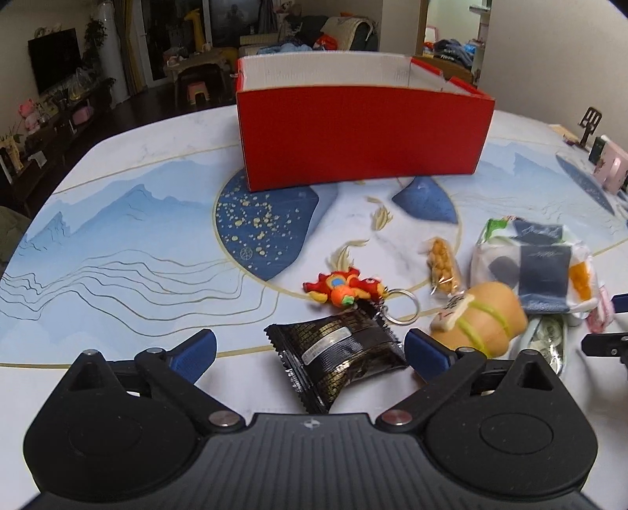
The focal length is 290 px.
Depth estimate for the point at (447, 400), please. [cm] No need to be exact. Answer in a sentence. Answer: The camera is separated from the point at (447, 400) by 6cm.
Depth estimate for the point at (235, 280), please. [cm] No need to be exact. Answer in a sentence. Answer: The camera is separated from the point at (235, 280) by 22cm.
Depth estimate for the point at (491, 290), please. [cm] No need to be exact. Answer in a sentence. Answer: The camera is separated from the point at (491, 290) by 15cm.
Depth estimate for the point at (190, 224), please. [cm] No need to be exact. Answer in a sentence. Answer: The camera is separated from the point at (190, 224) by 26cm.
